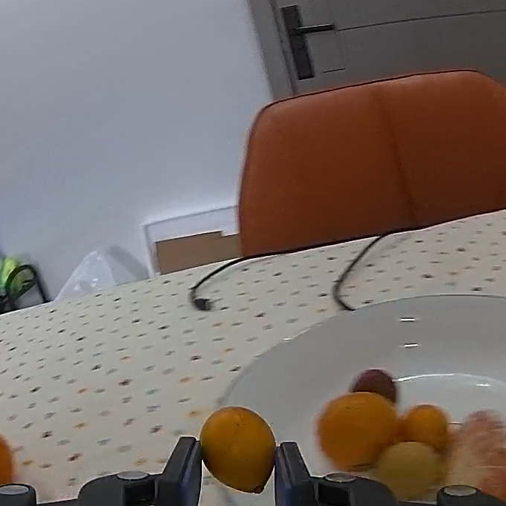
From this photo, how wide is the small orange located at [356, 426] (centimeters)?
4 cm

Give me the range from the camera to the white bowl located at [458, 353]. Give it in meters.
0.30 m

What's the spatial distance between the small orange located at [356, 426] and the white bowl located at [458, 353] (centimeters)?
10 cm

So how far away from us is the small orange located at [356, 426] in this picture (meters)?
0.24 m

